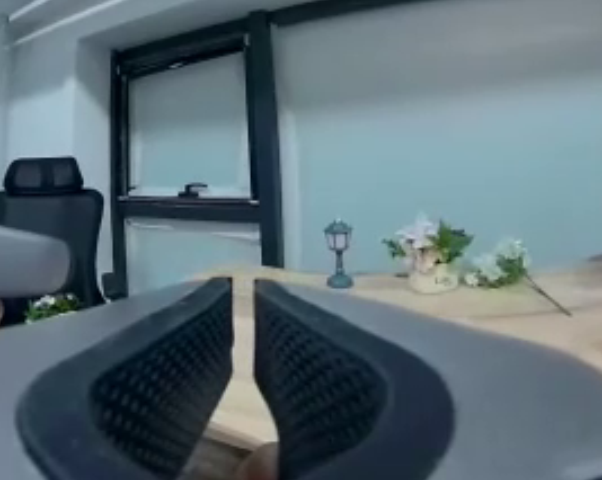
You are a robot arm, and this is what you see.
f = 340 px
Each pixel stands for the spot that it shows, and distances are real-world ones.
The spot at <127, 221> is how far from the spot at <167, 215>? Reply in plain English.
Best guess: 0.32 m.
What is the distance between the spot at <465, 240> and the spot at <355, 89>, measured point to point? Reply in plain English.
They're about 0.78 m apart.
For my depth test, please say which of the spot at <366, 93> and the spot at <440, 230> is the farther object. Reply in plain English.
The spot at <366, 93> is the more distant one.
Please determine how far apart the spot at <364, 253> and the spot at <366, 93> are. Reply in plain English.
Looks like 0.65 m.
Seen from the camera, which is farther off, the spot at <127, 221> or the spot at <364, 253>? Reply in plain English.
Looks like the spot at <127, 221>.
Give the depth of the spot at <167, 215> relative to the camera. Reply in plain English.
Maybe 1.64 m.
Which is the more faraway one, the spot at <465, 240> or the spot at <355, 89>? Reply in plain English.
I'd go with the spot at <355, 89>.
